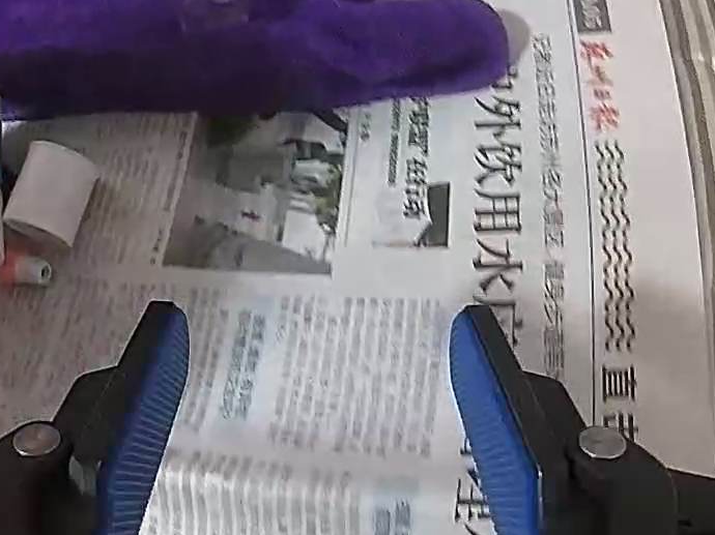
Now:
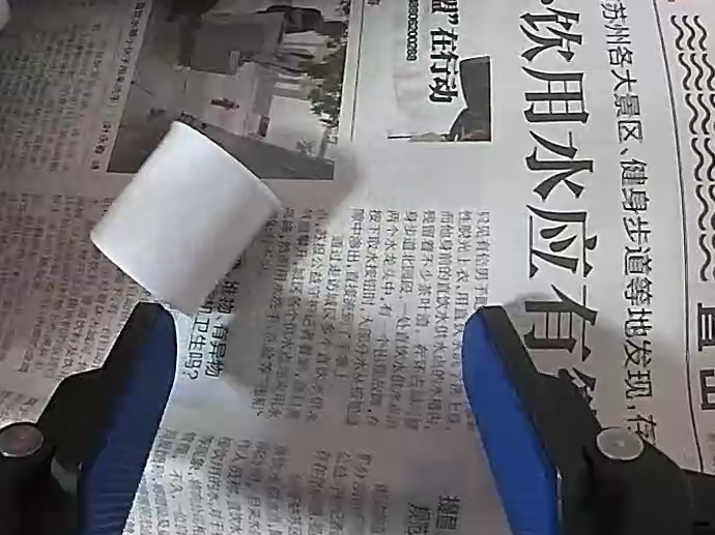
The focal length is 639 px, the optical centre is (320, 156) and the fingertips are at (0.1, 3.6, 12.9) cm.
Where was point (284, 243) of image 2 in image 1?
[293, 321]
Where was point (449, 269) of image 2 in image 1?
[412, 341]
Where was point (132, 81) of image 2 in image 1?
[180, 194]
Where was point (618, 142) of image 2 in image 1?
[543, 247]
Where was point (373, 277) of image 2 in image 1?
[357, 346]
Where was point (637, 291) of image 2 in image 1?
[553, 358]
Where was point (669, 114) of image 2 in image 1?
[586, 224]
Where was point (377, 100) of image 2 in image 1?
[365, 215]
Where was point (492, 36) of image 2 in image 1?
[452, 165]
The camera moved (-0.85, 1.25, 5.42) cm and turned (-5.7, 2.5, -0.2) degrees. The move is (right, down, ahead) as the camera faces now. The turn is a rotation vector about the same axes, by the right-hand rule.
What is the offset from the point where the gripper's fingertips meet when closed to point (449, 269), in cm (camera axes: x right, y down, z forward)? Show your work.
Same point in image 1: (412, 341)
Lens distortion: small
With the camera's turn undone = (412, 341) rotated by (5.7, -2.5, 0.2) degrees = (381, 273)
Parallax in x = 381 - 449 = -68 px
Pixels from centre = 381 - 320 = 61 px
Depth = (focal length * move right - pixels from centre * move ahead) / parallax = (639 * (-0.85) - 61 * 5.42) / (-68) = (-543.15 - 330.62) / (-68) = -873.77 / (-68) = 12.8 cm
Right of the camera = (x - centre x) * depth / focal length = (449 - 320) * 12.8 / 639 = 2.6 cm
Down from the camera = (y - centre y) * depth / focal length = (269 - 156) * 12.8 / 639 = 2.3 cm
From the fingertips = (right, down, depth) - fingertips = (2.6, 2.3, 12.8) - (0.1, 3.6, 12.9) = (2.5, -1.3, -0.1) cm
Between the fingers? maybe
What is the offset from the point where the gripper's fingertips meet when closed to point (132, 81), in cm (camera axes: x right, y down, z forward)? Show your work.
Same point in image 1: (180, 194)
Lens distortion: too large to triangulate
Estimated depth ≈ 17.2 cm
Right of the camera ≈ -5.2 cm
Down from the camera ≈ -2.1 cm
From the fingertips = (right, down, depth) - fingertips = (-5.2, -2.1, 17.2) - (0.1, 3.6, 12.9) = (-5.3, -5.7, 4.3) cm
Between the fingers? no
